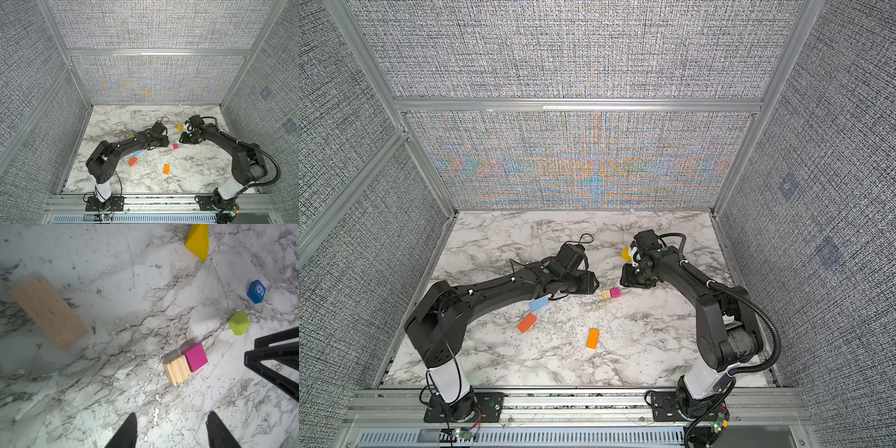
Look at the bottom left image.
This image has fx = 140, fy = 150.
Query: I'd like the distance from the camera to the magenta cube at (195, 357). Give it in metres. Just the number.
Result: 0.180
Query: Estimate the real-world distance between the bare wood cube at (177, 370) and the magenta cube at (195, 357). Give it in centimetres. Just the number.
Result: 3.1
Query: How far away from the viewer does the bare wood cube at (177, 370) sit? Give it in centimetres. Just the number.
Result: 17.2
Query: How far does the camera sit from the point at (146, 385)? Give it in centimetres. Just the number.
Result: 17.5
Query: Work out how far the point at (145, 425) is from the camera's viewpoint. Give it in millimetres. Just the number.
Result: 171
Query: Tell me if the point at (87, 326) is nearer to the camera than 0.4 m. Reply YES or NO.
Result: YES
